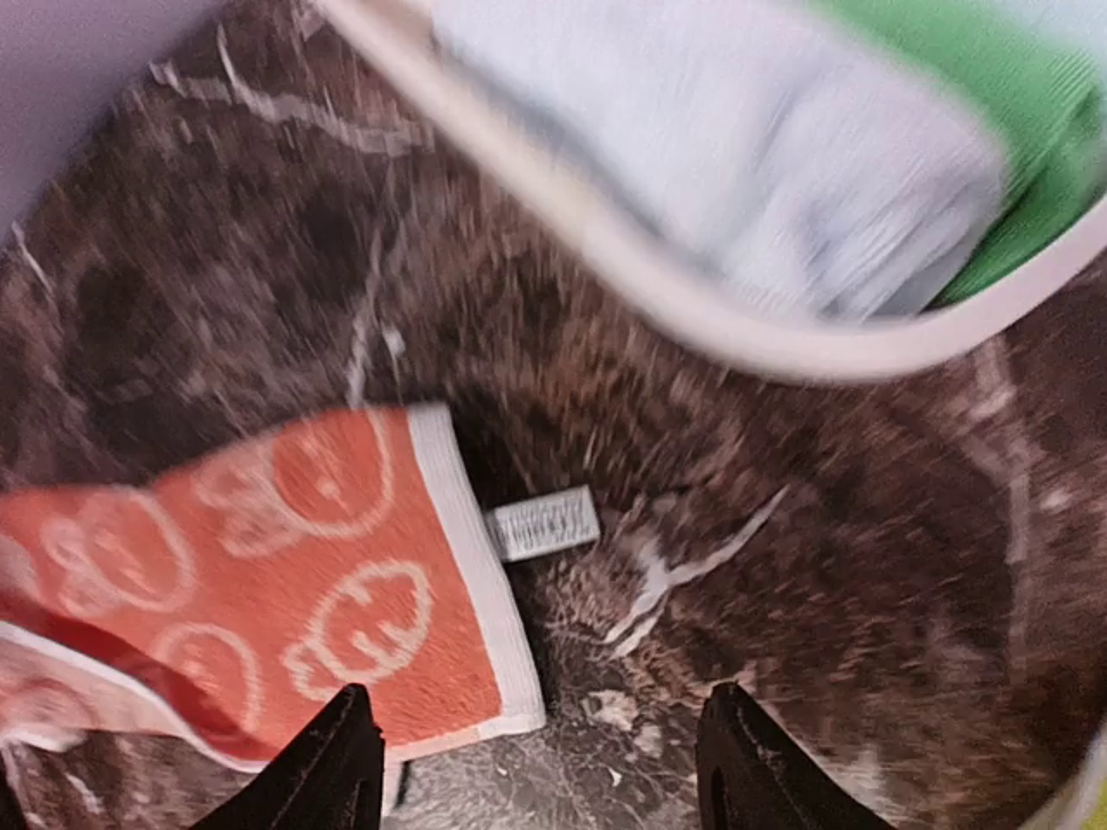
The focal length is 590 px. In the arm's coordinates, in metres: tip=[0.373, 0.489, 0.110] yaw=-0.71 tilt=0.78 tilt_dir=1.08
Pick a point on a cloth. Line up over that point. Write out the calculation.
Cloth: at (805, 163)
Spot straight below the gripper: (595, 667)
Offset right in the image ≈ 0.056 m
Offset up in the image ≈ 0.100 m
Image right, in the arm's axes = (cos(yaw), sin(yaw)) = (cos(-0.71), sin(-0.71)) = (0.758, -0.652)
Image up, in the arm's axes = (-sin(yaw), cos(yaw)) = (0.652, 0.758)
Move = offset right × image right + offset up × image up = 0.056 × (0.758, -0.652) + 0.100 × (0.652, 0.758) = (0.108, 0.039) m
Goal = tip + move = (0.373, 0.489) + (0.108, 0.039) = (0.481, 0.528) m
Distance to move = √(0.108² + 0.039²) = 0.115 m
Lined up already (within 0.02 m)? 0.115 ≥ 0.02, so no
